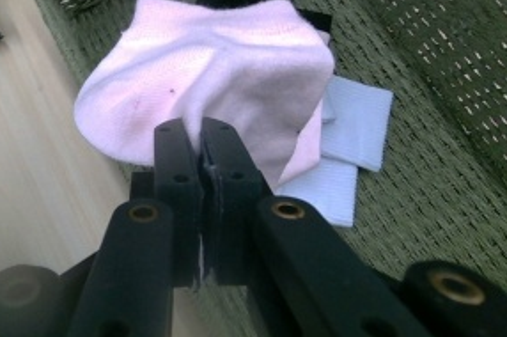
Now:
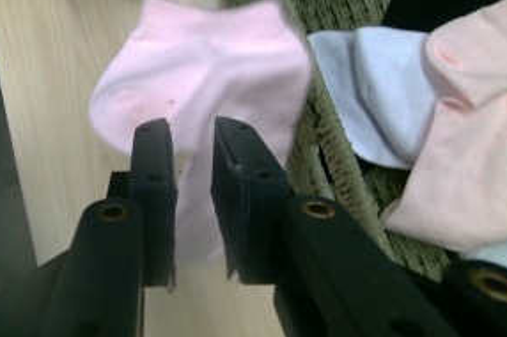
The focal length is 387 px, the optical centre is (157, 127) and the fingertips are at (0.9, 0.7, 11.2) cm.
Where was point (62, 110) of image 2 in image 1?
out of view
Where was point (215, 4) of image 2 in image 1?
[56, 47]
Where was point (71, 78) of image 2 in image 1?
out of view
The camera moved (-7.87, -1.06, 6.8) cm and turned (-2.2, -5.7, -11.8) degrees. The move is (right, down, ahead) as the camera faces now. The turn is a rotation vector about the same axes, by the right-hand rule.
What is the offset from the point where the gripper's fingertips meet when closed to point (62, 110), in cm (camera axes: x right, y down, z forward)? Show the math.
Same point in image 1: out of view, so can't triangulate
Depth by eye ≈ 30.7 cm
Right of the camera = (x - centre x) × depth / focal length = (62 - 157) × 30.7 / 387 = -7.5 cm
Down from the camera = (y - centre y) × depth / focal length = (110 - 127) × 30.7 / 387 = -1.3 cm
Offset = (right, down, depth) - fingertips = (-7.5, -1.3, 30.7) - (0.9, 0.7, 11.2) = (-8.4, -2.0, 19.5) cm
Would the fingertips close on that exact spot? no
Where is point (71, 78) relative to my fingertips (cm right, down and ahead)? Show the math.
Same point in image 1: out of view, so can't triangulate
Depth by eye ≈ 31.1 cm
Right of the camera = (x - centre x) × depth / focal length = (71 - 157) × 31.1 / 387 = -6.9 cm
Down from the camera = (y - centre y) × depth / focal length = (78 - 127) × 31.1 / 387 = -3.9 cm
Offset = (right, down, depth) - fingertips = (-6.9, -3.9, 31.1) - (0.9, 0.7, 11.2) = (-7.8, -4.6, 19.9) cm
Would the fingertips close on that exact spot? no
